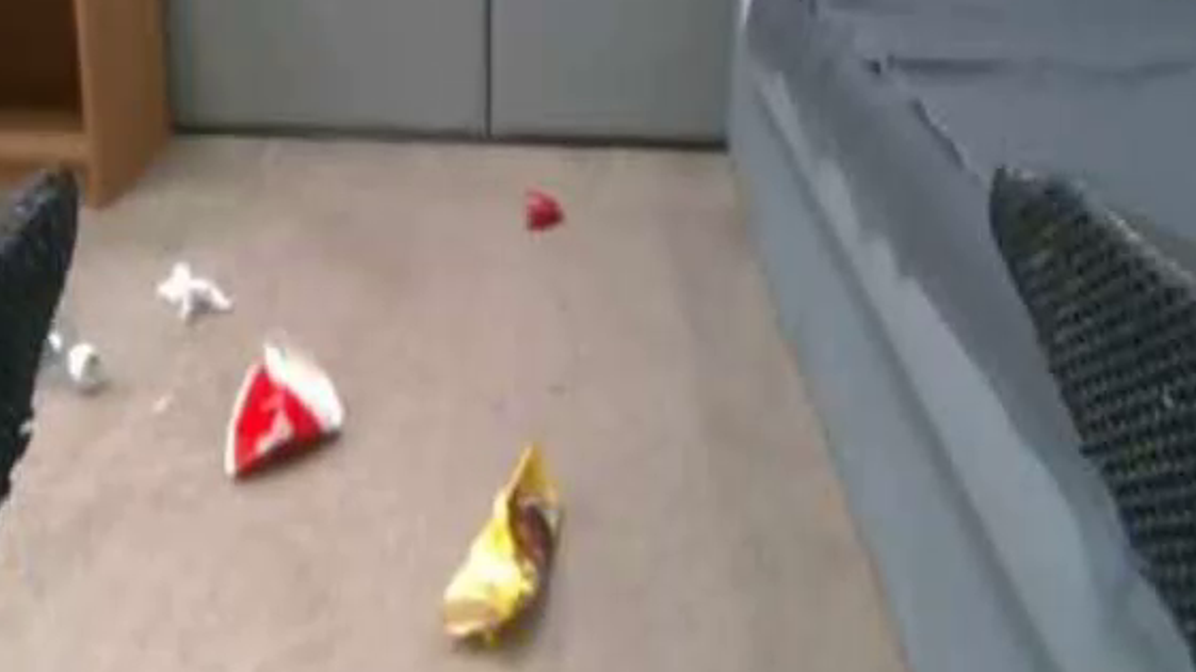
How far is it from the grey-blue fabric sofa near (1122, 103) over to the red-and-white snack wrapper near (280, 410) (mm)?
722 millimetres
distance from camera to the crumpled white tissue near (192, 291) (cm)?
123.4 centimetres
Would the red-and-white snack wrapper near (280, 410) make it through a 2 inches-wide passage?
no
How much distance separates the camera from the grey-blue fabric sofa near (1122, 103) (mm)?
756 millimetres
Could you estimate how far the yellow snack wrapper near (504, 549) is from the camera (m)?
0.824 metres
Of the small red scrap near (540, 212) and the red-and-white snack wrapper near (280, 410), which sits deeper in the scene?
the small red scrap
